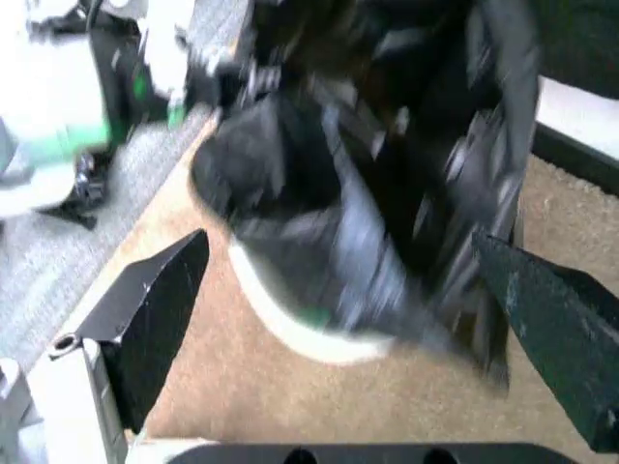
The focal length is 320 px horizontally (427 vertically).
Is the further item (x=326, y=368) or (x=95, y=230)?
(x=95, y=230)

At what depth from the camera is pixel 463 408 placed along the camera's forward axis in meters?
0.469

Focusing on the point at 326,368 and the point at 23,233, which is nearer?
the point at 326,368

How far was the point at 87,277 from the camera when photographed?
87.2cm

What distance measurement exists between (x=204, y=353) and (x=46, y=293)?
624 mm

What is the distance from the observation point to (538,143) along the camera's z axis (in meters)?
0.534

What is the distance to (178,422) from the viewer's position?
2.017 feet

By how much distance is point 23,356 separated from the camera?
0.870m

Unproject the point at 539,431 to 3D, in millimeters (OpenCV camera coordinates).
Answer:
(325, 207, 431)

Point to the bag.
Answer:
(329, 233)

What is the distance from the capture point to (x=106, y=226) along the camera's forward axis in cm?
88.2

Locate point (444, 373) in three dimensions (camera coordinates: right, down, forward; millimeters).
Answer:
(219, 166, 492)

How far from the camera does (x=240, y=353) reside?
0.616m

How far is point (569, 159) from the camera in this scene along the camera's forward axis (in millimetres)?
511

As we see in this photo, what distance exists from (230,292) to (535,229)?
0.573m

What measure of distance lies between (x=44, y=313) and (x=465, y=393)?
1081 millimetres

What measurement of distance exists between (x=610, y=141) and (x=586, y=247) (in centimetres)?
12.1

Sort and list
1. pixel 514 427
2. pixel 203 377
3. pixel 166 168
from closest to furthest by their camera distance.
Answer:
pixel 514 427, pixel 203 377, pixel 166 168
